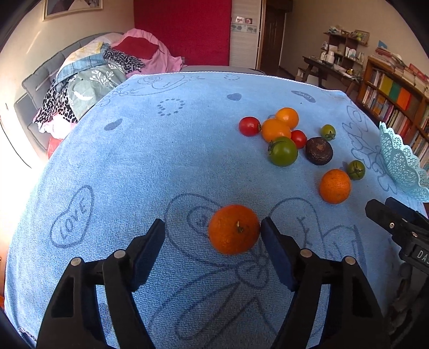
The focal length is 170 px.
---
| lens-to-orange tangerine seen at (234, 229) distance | 0.11 m |
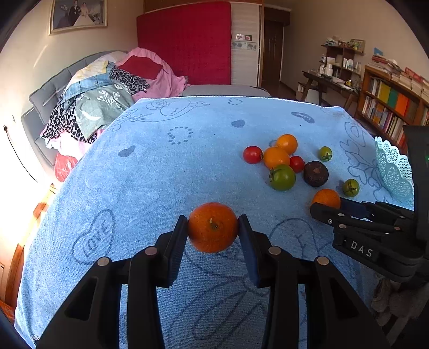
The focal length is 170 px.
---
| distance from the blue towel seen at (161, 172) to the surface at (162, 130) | 0.13 m |
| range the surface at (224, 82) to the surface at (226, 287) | 3.14 m |
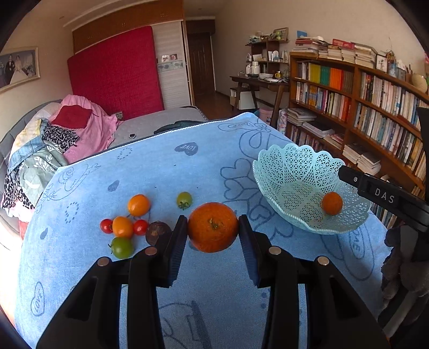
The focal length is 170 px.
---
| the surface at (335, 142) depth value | 1.15 m |
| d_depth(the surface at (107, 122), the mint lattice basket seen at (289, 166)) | 1.35 m |
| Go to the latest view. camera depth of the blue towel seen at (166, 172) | 0.36 m |
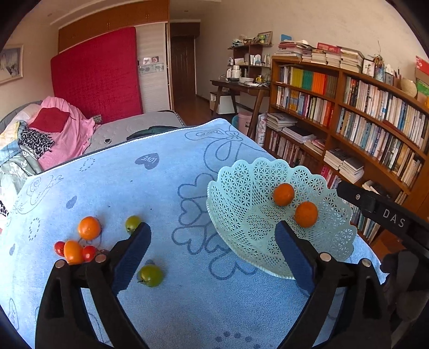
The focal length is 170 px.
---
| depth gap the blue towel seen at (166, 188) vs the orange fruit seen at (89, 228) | 0.11 m |
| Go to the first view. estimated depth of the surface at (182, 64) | 1.79 m |
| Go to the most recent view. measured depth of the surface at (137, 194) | 0.29 m |
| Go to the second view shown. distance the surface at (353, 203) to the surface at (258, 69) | 3.48 m |
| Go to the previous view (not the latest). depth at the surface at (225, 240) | 0.11 m |
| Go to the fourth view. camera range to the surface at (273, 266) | 0.16 m |
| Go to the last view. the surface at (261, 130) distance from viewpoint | 1.84 m |
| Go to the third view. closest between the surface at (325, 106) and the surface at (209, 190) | the surface at (209, 190) |
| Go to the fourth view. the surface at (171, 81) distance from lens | 2.86 m |
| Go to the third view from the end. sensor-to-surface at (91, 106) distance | 0.68 m |
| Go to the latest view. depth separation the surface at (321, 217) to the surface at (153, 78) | 2.41 m |
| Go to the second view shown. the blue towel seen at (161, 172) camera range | 0.23 m |
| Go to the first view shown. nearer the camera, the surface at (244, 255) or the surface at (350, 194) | the surface at (244, 255) |
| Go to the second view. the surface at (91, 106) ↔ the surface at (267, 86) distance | 4.27 m |
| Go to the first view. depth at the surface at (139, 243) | 0.08 m |
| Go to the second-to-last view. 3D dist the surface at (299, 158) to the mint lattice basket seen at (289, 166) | 0.03 m |
